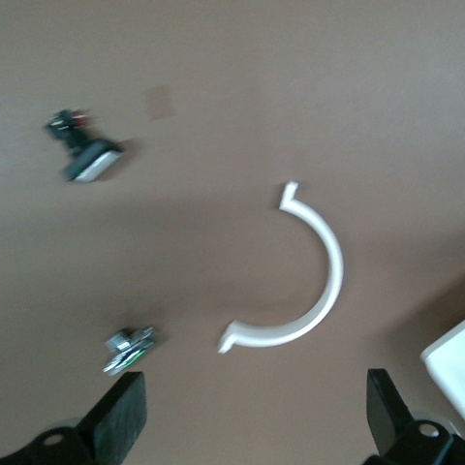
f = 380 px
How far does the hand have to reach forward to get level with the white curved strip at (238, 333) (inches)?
9.4 in
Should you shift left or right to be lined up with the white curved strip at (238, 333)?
Left
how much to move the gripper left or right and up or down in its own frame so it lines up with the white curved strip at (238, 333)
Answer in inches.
Left by 1.5 in and down by 2.5 in
